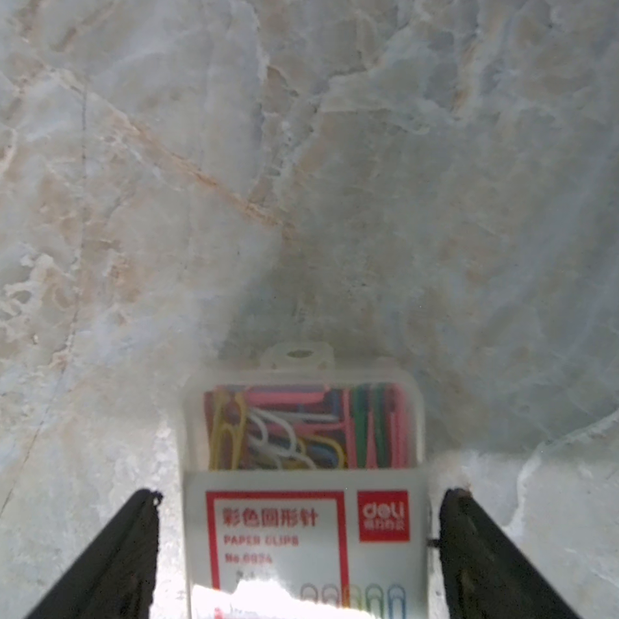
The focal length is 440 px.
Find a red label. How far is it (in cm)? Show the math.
Position in the image: (382, 506)
Opposite edges: (358, 516), (408, 516)
Size in the image = 408 − 358 = 50 px
Actual size ≈ 1.0 cm
Depth = focal length × actual size / size in the image = 440 × 1.0 / 50 = 8.8 cm
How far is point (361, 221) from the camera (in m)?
0.109
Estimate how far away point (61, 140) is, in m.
0.114
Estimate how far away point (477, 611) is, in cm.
8.2
